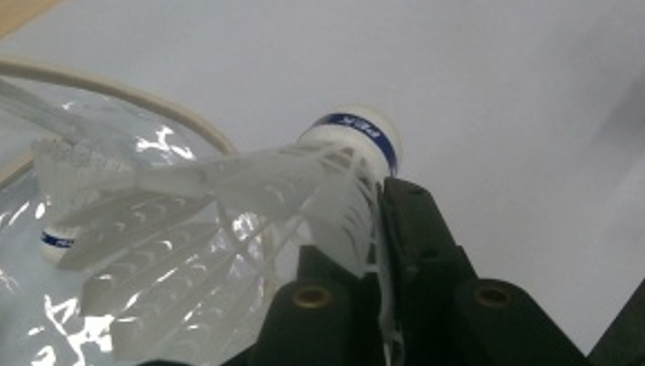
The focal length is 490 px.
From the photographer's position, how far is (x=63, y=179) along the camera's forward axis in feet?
0.994

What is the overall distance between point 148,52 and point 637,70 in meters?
0.458

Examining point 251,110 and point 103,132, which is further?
point 251,110

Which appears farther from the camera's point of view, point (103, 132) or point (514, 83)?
point (514, 83)

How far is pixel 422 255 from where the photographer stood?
82 millimetres

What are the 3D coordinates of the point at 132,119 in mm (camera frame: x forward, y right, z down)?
(371, -144, -48)

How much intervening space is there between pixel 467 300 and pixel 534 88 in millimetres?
429

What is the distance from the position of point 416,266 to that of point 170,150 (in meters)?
0.322

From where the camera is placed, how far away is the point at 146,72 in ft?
1.252

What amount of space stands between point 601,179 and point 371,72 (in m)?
0.232

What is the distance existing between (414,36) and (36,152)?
314 millimetres

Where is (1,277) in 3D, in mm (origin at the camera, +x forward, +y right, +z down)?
(329, -218, 65)

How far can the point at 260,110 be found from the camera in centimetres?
39.2

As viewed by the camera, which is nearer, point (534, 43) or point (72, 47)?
point (72, 47)

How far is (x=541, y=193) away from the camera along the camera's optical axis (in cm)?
42.3

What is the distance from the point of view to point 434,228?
0.298ft

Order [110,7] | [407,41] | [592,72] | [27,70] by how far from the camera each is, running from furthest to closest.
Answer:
[592,72], [407,41], [110,7], [27,70]

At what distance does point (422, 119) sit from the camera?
1.373 feet

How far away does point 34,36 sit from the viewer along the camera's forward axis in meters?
0.371

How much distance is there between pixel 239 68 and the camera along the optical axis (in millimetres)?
398

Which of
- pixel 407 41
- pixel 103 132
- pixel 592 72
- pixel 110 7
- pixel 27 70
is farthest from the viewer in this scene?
pixel 592 72

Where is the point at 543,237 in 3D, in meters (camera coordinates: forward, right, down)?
(0.413, 0.190, 0.047)

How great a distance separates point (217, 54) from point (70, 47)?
111 mm
